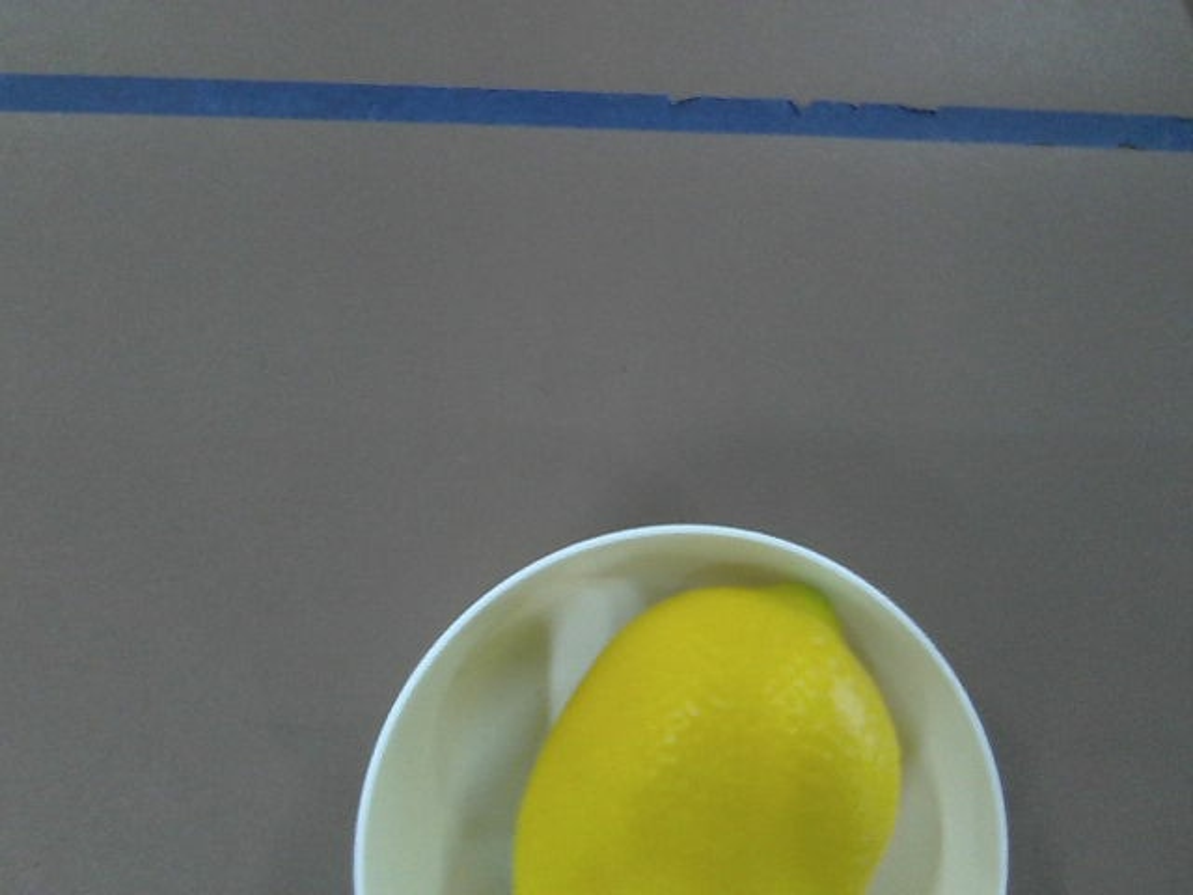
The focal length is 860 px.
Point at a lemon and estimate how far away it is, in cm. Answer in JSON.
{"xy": [718, 759], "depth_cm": 15.4}
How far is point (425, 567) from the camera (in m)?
0.21
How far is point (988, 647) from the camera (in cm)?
21.2
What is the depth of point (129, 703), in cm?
20.2
